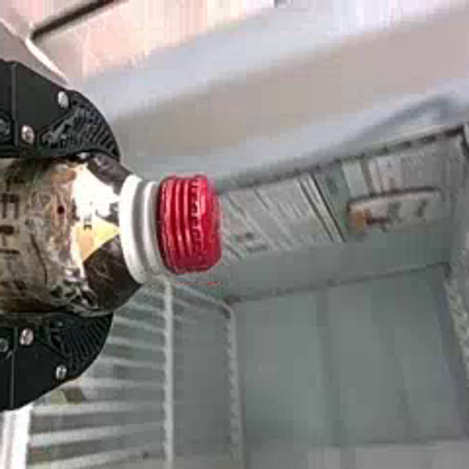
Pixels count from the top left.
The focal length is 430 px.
1. I'd like to know the width of the red cap at (x=186, y=210).
19 millimetres
2. Length of the red cap at (x=186, y=210) (longest side)?
30 millimetres
3. How much distance separates the camera from the bottle at (x=34, y=235)?
131 millimetres
4. I want to know how far the red cap at (x=186, y=210) is from the camera.
133 millimetres
